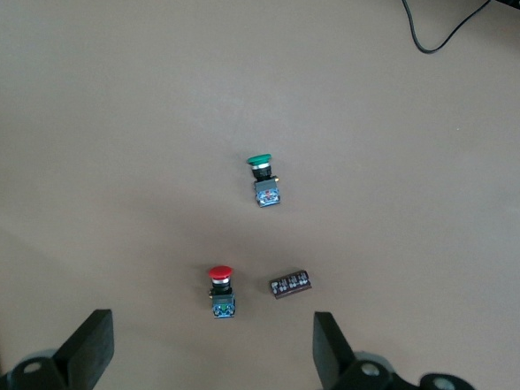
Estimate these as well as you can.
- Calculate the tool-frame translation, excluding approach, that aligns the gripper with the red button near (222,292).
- left 12 millimeters, down 137 millimeters
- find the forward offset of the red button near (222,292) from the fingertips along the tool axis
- around 369 millimeters
